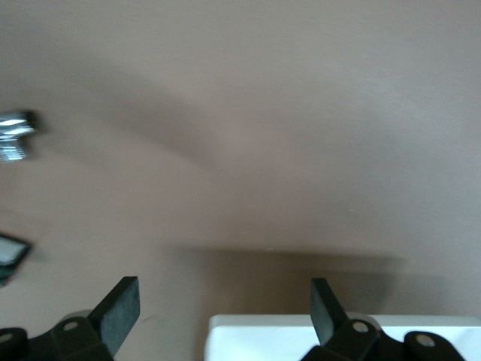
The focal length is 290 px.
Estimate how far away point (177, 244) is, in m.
0.309
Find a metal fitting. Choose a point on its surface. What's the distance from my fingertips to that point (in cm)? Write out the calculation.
Where the fingertips would meet: at (224, 293), depth ~ 16.4 cm
Metal fitting: at (19, 124), depth ~ 22.4 cm
Ahead = object depth - fingertip depth = 22.4 - 16.4 = 6.0 cm
Right of the fingertips ~ -16.3 cm
Down from the fingertips ~ -10.8 cm
Total distance = sqrt(ahead**2 + right**2 + down**2) = sqrt(6.0**2 + (-16.3)**2 + (-10.8)**2) = 20.5 cm
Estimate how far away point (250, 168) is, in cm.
27.1
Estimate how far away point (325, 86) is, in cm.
23.8
